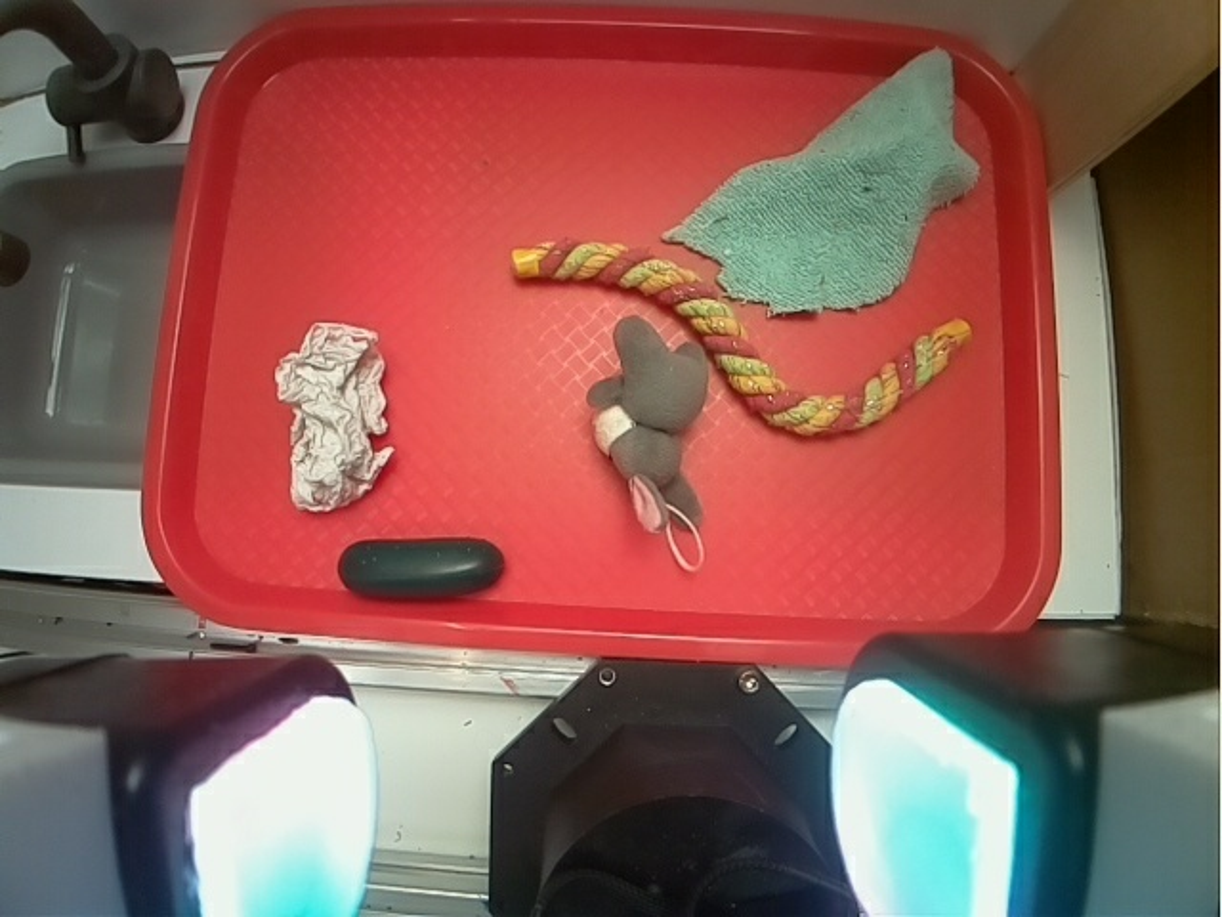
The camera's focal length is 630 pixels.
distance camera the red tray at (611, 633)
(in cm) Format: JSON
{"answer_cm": 27.0}
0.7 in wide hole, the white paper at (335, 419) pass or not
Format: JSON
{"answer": false}
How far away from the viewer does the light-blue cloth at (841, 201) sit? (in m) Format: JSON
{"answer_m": 0.286}
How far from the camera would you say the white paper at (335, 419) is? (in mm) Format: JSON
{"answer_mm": 254}
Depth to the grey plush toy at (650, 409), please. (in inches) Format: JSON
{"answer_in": 10.0}
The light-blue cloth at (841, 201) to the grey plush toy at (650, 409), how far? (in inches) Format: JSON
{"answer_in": 5.5}
